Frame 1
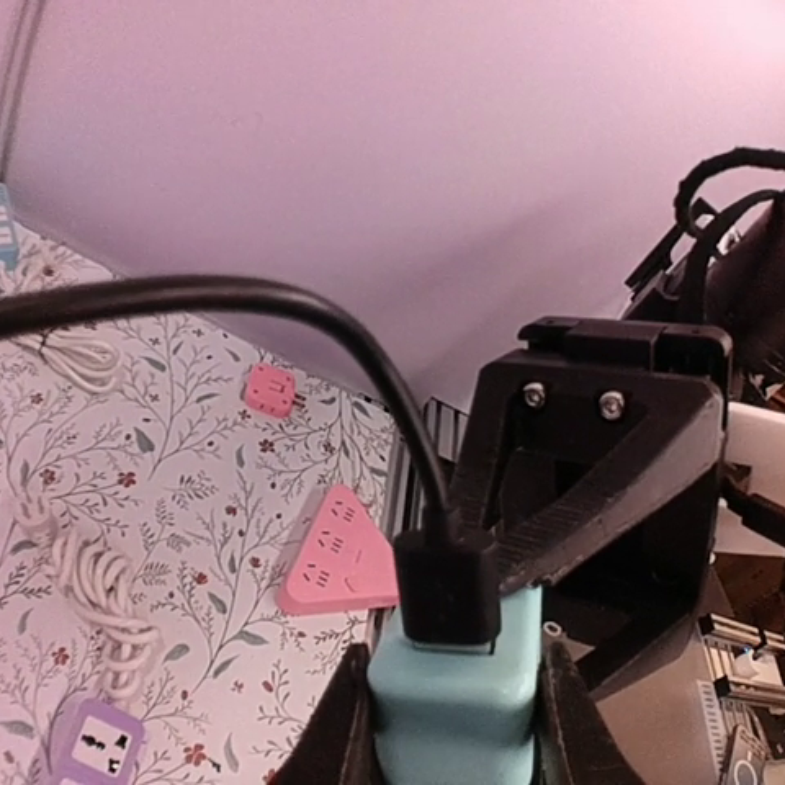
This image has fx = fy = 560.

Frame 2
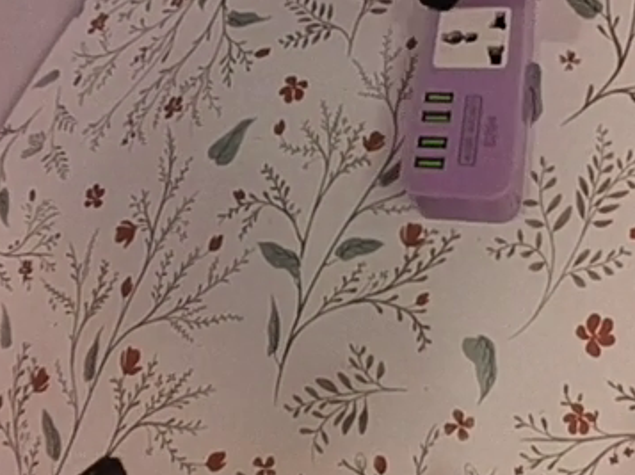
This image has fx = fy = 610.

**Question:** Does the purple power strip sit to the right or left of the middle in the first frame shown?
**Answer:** left

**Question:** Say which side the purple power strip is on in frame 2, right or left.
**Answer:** right

